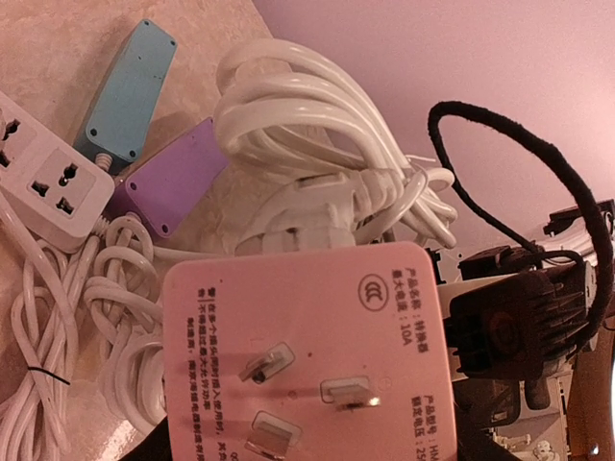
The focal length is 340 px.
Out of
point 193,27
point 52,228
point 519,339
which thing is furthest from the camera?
point 193,27

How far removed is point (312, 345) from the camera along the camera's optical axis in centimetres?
6.6

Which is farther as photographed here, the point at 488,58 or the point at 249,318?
the point at 488,58

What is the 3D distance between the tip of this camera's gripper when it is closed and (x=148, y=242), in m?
0.18

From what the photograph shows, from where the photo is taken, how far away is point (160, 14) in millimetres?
321

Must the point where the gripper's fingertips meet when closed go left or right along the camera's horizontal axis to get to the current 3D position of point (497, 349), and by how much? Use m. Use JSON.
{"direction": "right", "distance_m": 0.062}

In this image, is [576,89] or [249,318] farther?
[576,89]

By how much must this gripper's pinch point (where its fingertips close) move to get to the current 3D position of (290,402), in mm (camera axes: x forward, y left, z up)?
(-32, 5, 16)

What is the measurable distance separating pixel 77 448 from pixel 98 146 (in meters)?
0.21

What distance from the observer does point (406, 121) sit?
0.64m

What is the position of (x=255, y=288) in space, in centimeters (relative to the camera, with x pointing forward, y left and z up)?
(6.9, 1.1, -1.2)

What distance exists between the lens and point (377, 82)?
61.9 cm

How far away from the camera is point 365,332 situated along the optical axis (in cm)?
6.7

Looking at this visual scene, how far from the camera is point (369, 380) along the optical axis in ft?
0.21

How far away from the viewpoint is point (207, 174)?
293 mm

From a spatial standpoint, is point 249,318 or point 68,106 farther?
point 68,106

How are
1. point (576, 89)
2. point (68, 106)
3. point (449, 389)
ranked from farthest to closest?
point (576, 89) → point (68, 106) → point (449, 389)

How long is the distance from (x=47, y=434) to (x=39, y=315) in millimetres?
79

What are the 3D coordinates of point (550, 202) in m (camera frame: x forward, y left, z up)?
(0.625, -0.539, 0.065)

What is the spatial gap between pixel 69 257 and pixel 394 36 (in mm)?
627

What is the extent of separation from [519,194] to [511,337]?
2.266 ft

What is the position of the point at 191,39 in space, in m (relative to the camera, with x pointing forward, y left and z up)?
(0.363, 0.147, 0.240)

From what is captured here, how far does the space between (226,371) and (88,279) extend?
19.1cm

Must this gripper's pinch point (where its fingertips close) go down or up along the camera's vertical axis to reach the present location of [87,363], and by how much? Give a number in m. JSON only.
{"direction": "down", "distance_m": 0.040}

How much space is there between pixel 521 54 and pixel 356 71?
332mm

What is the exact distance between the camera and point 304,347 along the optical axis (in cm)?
6.6

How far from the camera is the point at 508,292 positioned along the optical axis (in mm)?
92
